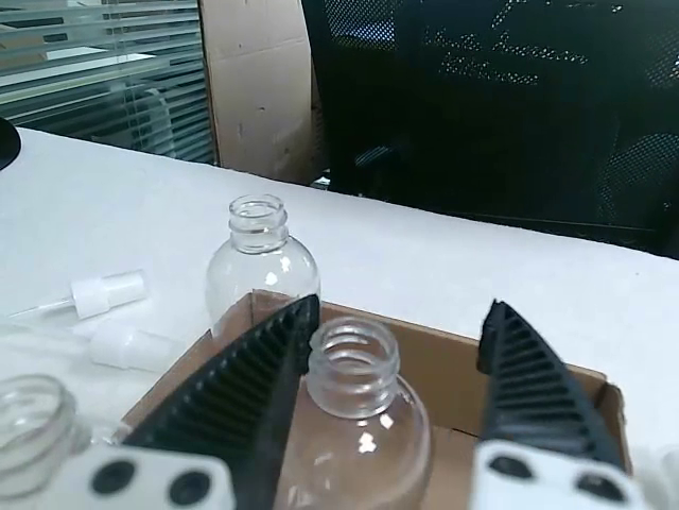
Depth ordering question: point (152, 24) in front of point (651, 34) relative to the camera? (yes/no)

No

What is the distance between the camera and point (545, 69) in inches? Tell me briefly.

Seen from the camera, point (545, 69) lies at a depth of 20.3 in.

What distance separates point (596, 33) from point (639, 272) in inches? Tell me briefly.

Measured point to point, point (596, 33) and point (639, 272) are 9.6 in apart.

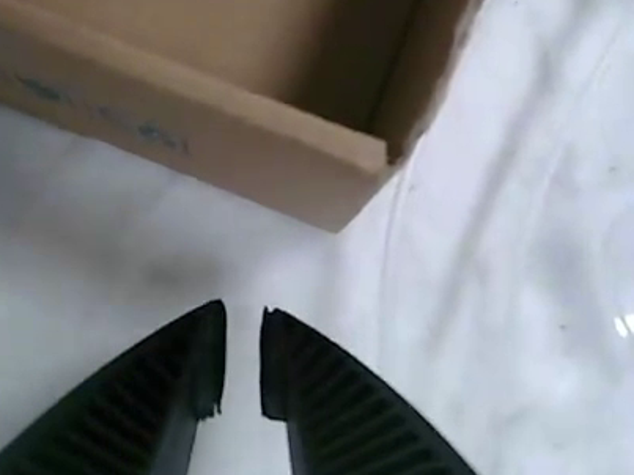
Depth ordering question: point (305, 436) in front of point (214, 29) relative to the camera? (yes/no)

Yes

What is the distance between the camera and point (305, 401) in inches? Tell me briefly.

Seen from the camera, point (305, 401) lies at a depth of 4.5 in.

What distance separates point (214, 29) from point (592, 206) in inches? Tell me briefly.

Measured point to point, point (214, 29) and point (592, 206) are 3.8 in apart.

